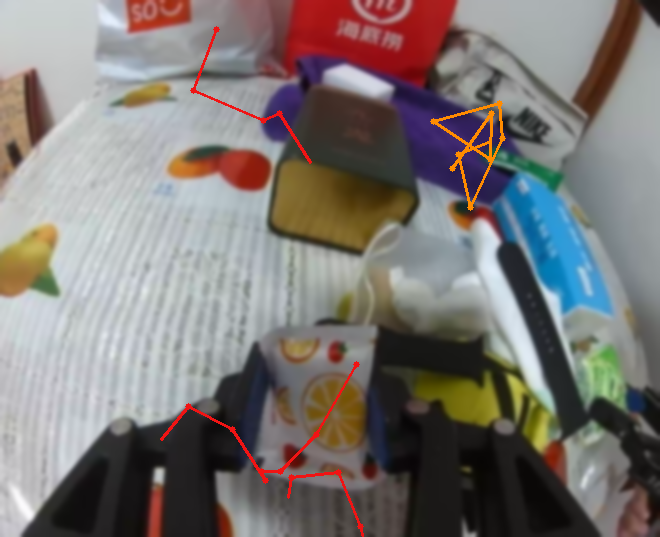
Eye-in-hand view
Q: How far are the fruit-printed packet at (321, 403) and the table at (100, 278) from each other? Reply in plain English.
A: The Euclidean distance from the fruit-printed packet at (321, 403) to the table at (100, 278) measures 14.3 cm.
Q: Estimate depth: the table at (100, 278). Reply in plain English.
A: Along the camera's viewing axis, the table at (100, 278) is 13.5 cm out.
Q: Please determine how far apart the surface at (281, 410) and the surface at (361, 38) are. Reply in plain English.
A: The Euclidean distance from the surface at (281, 410) to the surface at (361, 38) measures 45.3 cm.
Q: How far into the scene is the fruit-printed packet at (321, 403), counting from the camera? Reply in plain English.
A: Along the camera's viewing axis, the fruit-printed packet at (321, 403) is 9.6 cm out.
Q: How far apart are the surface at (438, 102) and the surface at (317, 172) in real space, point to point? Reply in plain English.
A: The 3D distance between the surface at (438, 102) and the surface at (317, 172) comes to 36.4 cm.
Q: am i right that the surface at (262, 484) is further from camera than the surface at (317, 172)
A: No
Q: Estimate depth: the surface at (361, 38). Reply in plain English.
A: From the lens, the surface at (361, 38) is about 33.0 cm away.
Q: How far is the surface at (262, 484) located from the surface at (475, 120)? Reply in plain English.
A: The distance of the surface at (262, 484) from the surface at (475, 120) is about 52.0 cm.
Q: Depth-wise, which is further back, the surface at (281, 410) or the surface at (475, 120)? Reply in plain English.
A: Of the surface at (281, 410) and the surface at (475, 120), the more distant from the viewpoint is the surface at (475, 120).
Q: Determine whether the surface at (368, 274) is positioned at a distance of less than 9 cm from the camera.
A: No
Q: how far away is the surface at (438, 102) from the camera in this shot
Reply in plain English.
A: Looking through the camera, the surface at (438, 102) is about 38.7 cm away.
